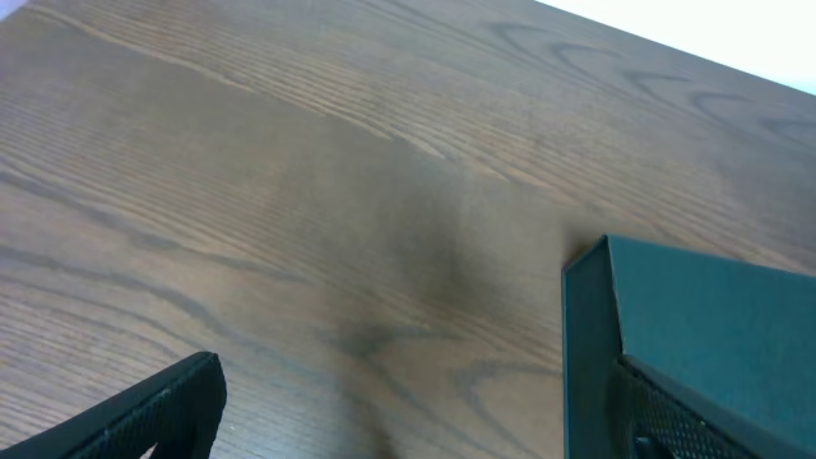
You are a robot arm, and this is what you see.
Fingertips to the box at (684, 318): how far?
Looks like 29.4cm.
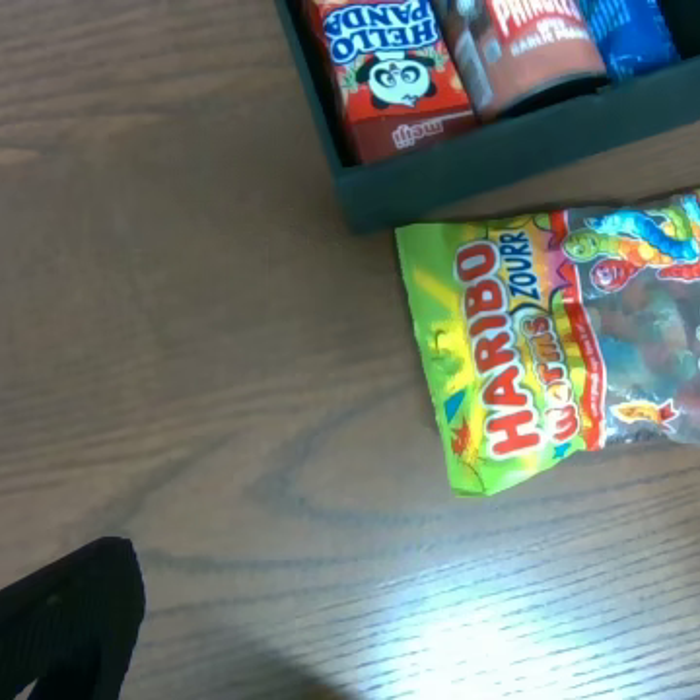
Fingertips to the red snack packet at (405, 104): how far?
Looks like 25.0cm.
